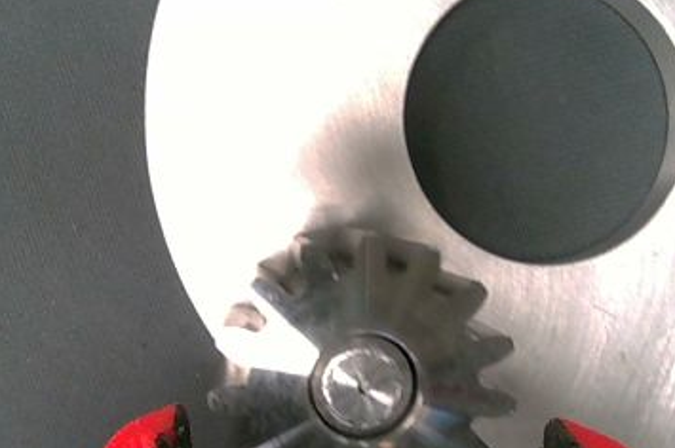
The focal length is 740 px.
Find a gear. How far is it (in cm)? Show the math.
Pixel: (354, 390)
Opposite edges: (229, 320), (483, 442)
Size in pixels = sqrt((483 - 229)**2 + (442 - 320)**2) = 282 px
Physical size ~ 3.6 cm
Depth = focal length * physical size / size in pixels = 740 * 3.6 / 282 = 9.4 cm
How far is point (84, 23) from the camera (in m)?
0.13
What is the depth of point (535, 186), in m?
0.13
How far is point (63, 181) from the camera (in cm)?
12.8
